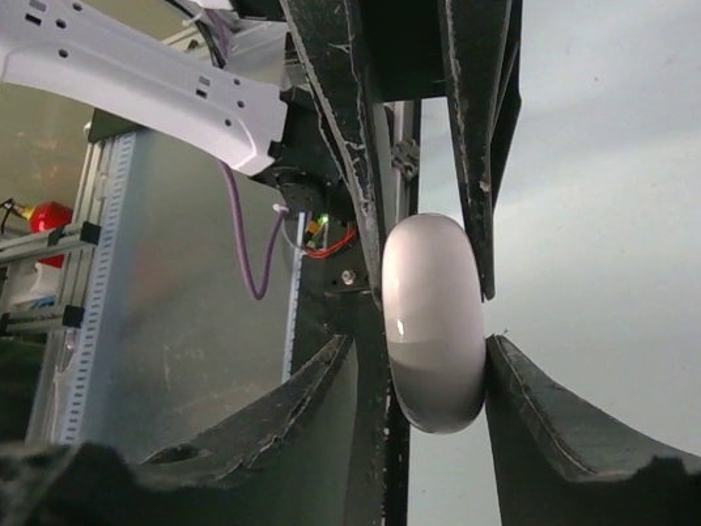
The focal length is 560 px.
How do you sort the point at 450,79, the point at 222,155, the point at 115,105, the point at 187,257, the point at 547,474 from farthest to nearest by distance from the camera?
the point at 187,257 → the point at 222,155 → the point at 115,105 → the point at 450,79 → the point at 547,474

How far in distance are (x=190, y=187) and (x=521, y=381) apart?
717mm

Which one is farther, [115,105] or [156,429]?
[156,429]

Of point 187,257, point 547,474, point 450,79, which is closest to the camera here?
point 547,474

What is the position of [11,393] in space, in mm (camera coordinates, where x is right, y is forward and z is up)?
(-488, 876, -190)

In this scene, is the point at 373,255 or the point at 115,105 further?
the point at 115,105

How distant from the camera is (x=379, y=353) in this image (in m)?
0.526

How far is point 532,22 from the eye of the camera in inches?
20.92

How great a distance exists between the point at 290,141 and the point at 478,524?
0.342m

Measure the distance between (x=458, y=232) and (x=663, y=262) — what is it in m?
0.348

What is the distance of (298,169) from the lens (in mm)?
470

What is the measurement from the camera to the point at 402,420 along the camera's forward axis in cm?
49.8

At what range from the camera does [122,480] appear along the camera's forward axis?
0.132 ft

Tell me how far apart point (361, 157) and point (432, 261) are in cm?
4.0

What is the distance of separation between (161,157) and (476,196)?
2.468ft

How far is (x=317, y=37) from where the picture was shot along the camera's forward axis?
141 millimetres

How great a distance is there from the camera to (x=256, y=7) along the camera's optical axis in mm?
282

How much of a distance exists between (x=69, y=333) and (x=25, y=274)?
0.604 ft

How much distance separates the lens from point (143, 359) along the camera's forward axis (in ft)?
2.379

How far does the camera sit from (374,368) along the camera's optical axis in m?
0.526

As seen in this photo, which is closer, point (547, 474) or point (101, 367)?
point (547, 474)

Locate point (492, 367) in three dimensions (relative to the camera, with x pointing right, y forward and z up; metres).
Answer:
(0.032, 0.121, -0.023)

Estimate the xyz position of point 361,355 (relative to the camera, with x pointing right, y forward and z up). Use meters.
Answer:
(0.012, 0.538, -0.088)
